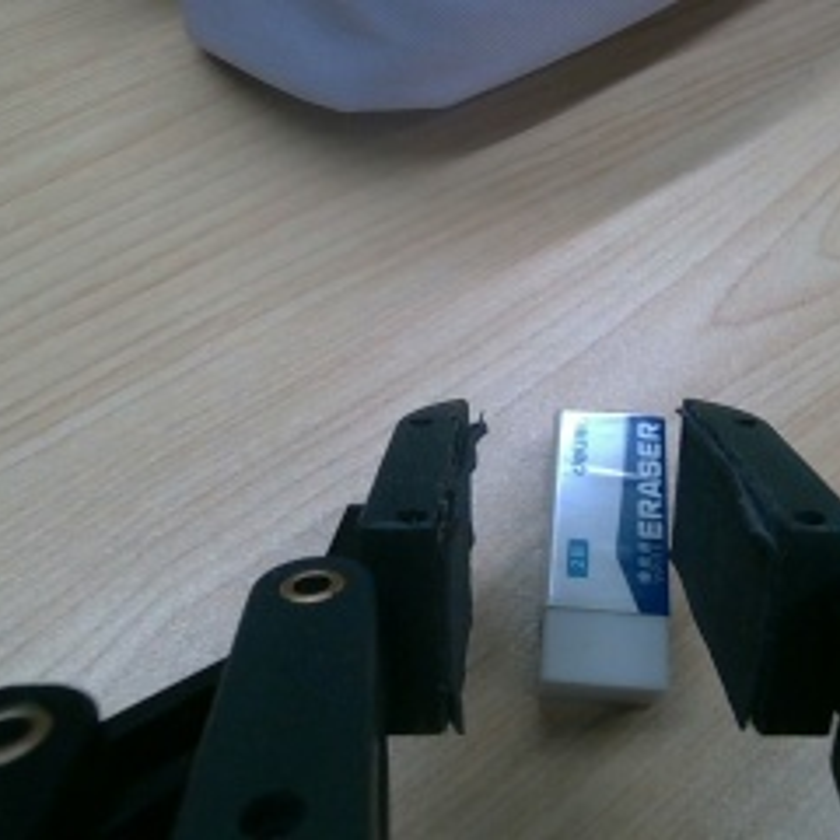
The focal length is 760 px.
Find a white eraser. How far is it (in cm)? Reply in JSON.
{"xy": [607, 621], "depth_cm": 9.1}
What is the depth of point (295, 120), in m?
0.179
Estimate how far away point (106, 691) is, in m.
0.110
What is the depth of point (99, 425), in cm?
13.4
